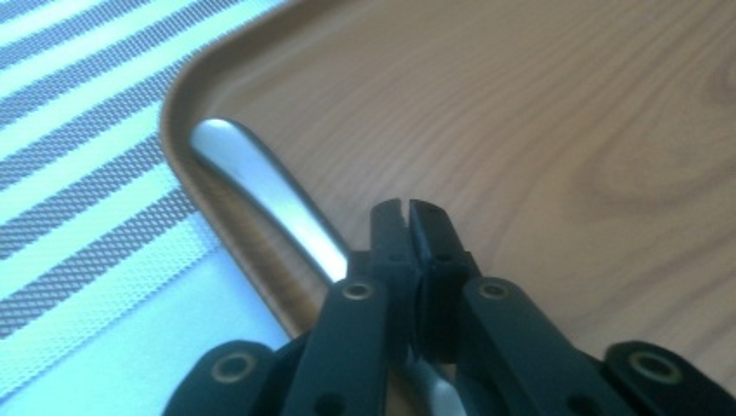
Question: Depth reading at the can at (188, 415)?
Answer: Can't see any can.

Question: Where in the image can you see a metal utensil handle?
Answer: (261, 186)

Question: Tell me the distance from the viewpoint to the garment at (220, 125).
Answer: Not in view.

